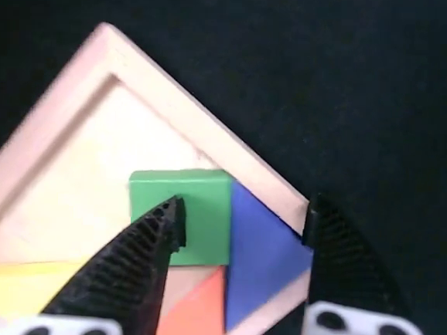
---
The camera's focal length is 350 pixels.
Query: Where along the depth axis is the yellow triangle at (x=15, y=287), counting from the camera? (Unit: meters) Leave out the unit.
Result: 0.132
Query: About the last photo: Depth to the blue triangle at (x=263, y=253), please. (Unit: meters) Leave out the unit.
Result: 0.135
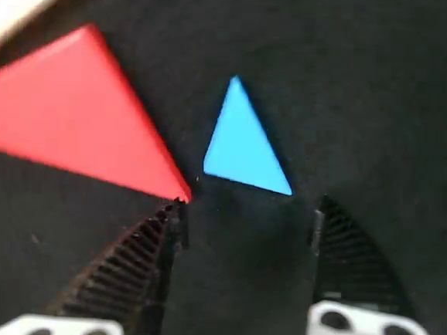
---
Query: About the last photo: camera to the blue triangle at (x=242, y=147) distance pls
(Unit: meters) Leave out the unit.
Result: 0.130
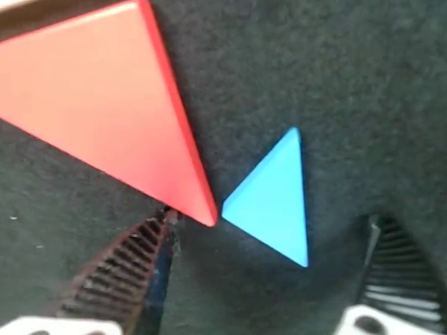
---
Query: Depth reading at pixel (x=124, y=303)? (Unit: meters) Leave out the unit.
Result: 0.085
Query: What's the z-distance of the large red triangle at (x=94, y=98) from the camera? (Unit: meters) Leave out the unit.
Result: 0.104
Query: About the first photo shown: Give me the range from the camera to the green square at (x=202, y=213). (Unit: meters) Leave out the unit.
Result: 0.125
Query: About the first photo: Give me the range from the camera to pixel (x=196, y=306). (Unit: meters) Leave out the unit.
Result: 0.141
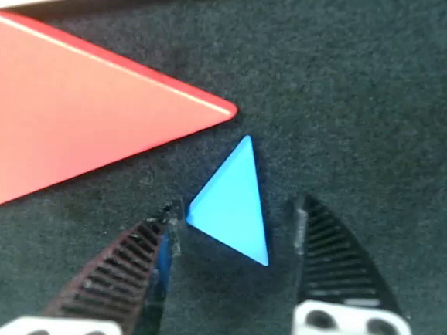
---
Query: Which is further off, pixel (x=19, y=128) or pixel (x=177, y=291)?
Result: pixel (x=177, y=291)
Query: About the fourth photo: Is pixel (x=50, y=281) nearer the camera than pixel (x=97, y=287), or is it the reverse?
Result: pixel (x=97, y=287)
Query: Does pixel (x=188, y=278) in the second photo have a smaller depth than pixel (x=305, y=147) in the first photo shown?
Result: No.
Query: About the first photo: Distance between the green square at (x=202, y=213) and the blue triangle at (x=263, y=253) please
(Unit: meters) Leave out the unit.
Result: 0.030
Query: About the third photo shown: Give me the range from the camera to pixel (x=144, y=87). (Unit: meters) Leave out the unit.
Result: 0.102
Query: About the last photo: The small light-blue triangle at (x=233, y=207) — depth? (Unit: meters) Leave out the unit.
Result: 0.120
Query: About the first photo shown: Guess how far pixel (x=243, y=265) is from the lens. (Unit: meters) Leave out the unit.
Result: 0.136
